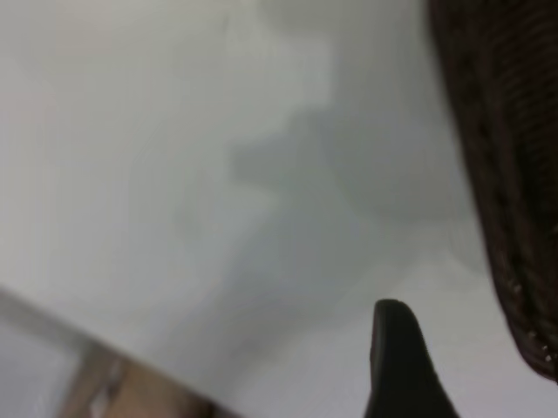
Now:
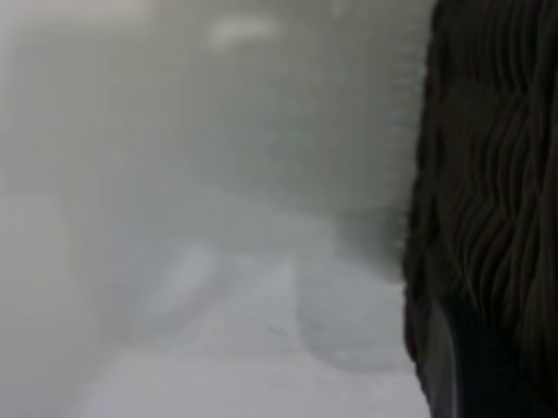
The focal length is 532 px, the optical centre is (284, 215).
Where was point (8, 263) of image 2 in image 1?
[347, 135]
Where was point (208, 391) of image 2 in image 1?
[429, 280]
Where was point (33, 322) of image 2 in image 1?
[342, 181]
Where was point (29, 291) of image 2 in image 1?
[350, 159]
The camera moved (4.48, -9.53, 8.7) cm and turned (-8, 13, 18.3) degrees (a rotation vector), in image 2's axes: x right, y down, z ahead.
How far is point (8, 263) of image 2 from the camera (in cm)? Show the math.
Same point in image 1: (347, 135)
Lens distortion: small
With the camera's turn undone = (347, 135) rotated by (8, -13, -18.3) degrees = (186, 60)
Shift in y = 60 - 263 = -203 px
Pixels from centre = 60 - 215 = -155 px
Depth = (focal length · move down - pixels from centre · move ahead) / shift = (532 · (-9.53) - (-155) · 8.7) / (-203) = (-5069.96 - (-1348.5)) / (-203) = -3721.46 / (-203) = 18.3 cm
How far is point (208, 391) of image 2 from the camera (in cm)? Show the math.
Same point in image 1: (429, 280)
Lens distortion: small
With the camera's turn undone = (429, 280) rotated by (8, -13, -18.3) degrees = (307, 177)
Shift in y = 177 - 391 = -214 px
Pixels from centre = 177 - 215 = -38 px
Depth = (focal length · move down - pixels from centre · move ahead) / shift = (532 · (-9.53) - (-38) · 8.7) / (-214) = (-5069.96 - (-330.6)) / (-214) = -4739.36 / (-214) = 22.1 cm
